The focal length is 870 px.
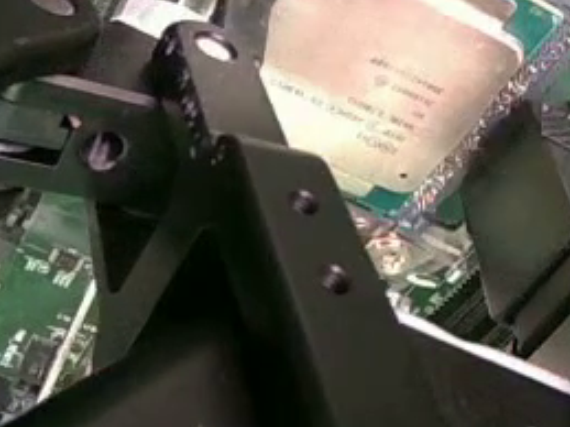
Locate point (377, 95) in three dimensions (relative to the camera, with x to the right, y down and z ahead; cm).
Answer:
(1.6, -2.1, 15.1)

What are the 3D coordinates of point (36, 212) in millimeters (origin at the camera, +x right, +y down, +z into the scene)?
(-52, -1, 186)

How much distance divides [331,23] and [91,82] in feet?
0.164

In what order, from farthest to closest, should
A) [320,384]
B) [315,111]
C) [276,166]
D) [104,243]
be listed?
[315,111] > [104,243] > [276,166] > [320,384]

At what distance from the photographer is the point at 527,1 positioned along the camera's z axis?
13.9 cm

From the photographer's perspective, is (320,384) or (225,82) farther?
(225,82)

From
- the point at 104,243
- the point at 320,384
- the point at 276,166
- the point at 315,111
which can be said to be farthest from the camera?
the point at 315,111

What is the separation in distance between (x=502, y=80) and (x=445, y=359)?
7.3 cm

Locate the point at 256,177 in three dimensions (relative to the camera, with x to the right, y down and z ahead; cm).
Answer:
(-0.3, -0.4, 8.8)

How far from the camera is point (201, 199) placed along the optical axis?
9.5 centimetres

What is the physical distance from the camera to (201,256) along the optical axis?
0.309ft

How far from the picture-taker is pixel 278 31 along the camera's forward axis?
0.144 meters

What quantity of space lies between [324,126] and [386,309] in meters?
0.079

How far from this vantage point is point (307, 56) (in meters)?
0.146

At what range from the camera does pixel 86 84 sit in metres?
0.105

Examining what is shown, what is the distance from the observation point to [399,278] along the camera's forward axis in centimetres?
18.4

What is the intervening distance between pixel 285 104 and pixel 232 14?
2.0 centimetres

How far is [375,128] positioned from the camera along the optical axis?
15.6 centimetres

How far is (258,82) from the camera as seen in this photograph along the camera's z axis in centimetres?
11.0

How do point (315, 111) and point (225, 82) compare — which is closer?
point (225, 82)

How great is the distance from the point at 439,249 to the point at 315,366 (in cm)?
11.2

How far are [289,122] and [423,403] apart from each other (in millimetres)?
89
